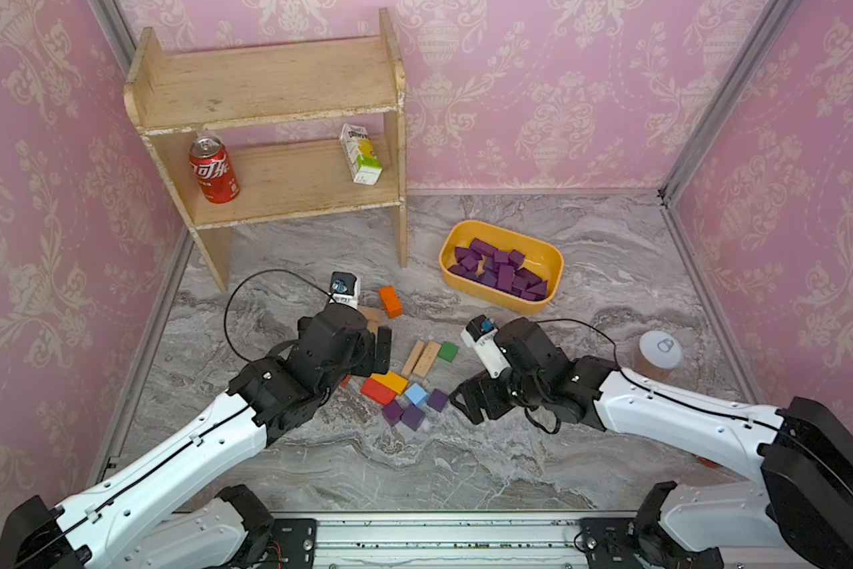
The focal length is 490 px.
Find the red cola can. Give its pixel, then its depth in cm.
(210, 163), 83.9 cm
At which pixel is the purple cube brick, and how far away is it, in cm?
(412, 416), 86.2 cm
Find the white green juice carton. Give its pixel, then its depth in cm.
(364, 166), 90.6 cm
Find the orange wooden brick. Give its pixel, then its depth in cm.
(393, 308), 99.9 cm
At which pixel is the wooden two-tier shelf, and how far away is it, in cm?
(255, 134), 113.3 cm
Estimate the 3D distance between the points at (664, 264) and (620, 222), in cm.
14.0
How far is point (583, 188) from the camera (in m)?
1.265
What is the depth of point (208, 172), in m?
0.847
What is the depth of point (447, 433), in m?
0.867
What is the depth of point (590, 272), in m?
1.081
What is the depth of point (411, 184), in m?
1.248
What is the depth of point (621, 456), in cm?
84.1
